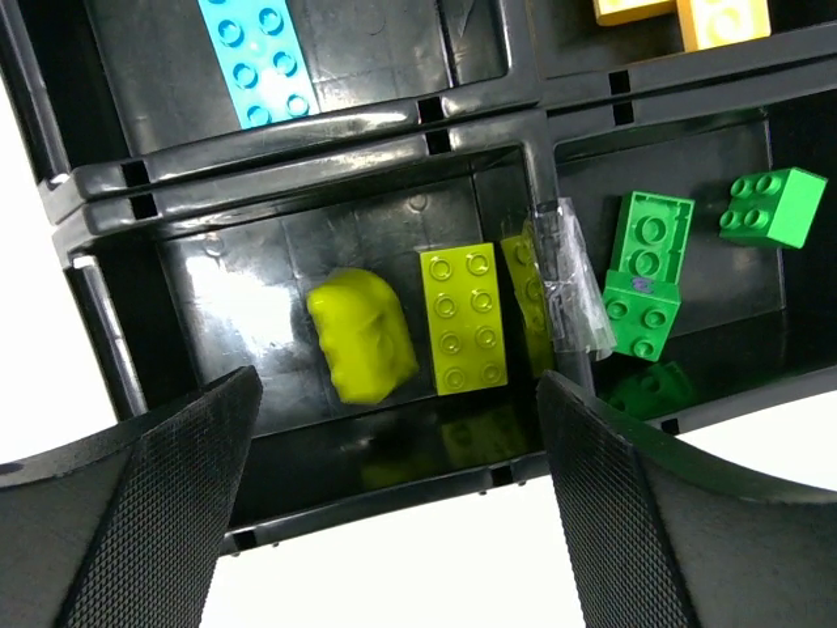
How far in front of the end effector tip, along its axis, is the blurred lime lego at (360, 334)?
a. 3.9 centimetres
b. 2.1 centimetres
a
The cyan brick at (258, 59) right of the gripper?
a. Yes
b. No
b
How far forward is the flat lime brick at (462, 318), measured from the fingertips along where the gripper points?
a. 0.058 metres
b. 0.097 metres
a
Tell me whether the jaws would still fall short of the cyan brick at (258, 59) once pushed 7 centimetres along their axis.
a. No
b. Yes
b
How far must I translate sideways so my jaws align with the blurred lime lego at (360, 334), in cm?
left 1.6 centimetres
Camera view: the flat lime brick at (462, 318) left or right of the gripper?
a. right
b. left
a
